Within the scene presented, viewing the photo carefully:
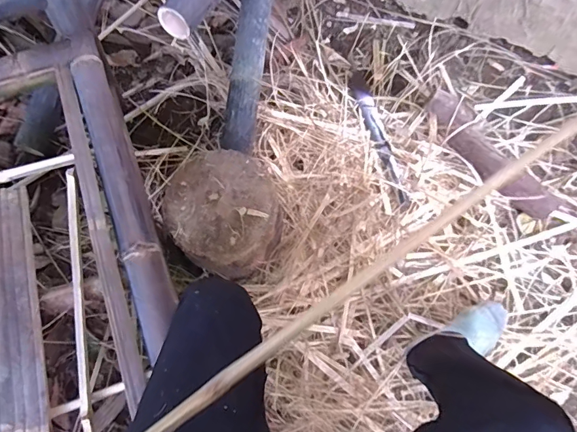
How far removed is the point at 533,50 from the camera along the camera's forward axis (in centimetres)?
122.7

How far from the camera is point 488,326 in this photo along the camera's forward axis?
0.989 meters

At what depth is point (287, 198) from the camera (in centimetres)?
103.7

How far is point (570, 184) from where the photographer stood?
1170 millimetres

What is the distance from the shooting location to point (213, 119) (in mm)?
1146

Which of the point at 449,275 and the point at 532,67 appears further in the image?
the point at 532,67

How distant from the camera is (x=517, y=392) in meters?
0.564

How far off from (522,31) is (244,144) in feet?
2.617

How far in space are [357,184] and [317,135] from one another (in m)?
0.174

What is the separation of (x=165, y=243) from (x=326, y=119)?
0.547 m

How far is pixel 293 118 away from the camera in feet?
3.796

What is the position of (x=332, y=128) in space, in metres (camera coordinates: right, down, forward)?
(0.109, -0.234, 1.155)

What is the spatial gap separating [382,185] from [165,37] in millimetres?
753

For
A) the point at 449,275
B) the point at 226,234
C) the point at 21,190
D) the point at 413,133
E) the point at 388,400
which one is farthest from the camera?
the point at 413,133

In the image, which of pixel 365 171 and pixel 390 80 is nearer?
pixel 365 171

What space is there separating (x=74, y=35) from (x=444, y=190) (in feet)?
3.082

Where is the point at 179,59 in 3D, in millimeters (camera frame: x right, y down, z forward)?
(-322, -460, 1195)

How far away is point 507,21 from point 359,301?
33.12 inches

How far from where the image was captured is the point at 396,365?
3.216 feet

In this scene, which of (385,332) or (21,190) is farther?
(385,332)

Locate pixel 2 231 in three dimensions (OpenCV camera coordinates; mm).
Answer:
(-499, 27, 666)

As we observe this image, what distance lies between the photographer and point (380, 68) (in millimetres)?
1274

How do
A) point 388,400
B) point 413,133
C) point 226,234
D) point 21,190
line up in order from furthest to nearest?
point 413,133 > point 388,400 > point 226,234 > point 21,190
